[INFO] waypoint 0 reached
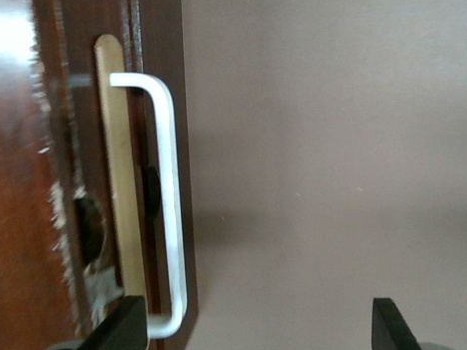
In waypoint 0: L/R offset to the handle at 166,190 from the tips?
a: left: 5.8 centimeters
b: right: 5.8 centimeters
a: left: 5.8 centimeters
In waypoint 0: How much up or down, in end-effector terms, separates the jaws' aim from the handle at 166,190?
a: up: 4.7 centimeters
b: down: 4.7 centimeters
a: up: 4.7 centimeters
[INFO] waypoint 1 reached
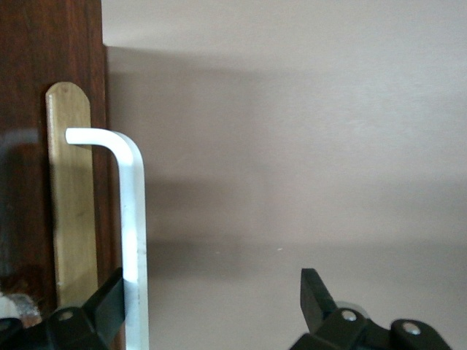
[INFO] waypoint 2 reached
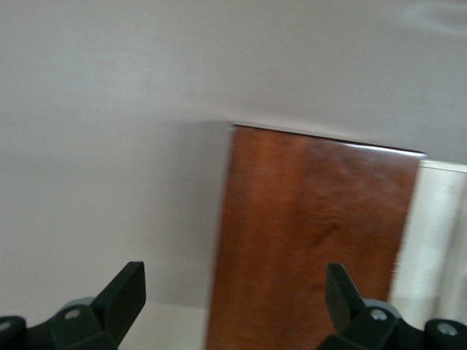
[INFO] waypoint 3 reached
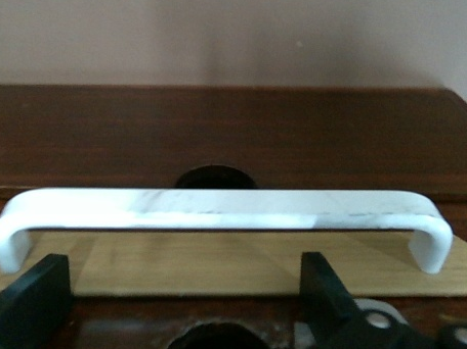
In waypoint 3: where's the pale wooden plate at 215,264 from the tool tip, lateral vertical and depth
right: 1.3 centimeters, up: 0.8 centimeters, back: 1.1 centimeters
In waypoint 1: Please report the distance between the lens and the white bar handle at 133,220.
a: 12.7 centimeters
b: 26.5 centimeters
a: 12.7 centimeters
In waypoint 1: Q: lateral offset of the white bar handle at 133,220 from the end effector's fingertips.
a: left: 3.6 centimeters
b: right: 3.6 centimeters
a: left: 3.6 centimeters
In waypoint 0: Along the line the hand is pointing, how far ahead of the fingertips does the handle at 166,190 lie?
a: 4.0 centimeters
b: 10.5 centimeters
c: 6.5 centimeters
c: 6.5 centimeters
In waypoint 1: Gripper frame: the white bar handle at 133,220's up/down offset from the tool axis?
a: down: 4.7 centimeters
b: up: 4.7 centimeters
b: up: 4.7 centimeters
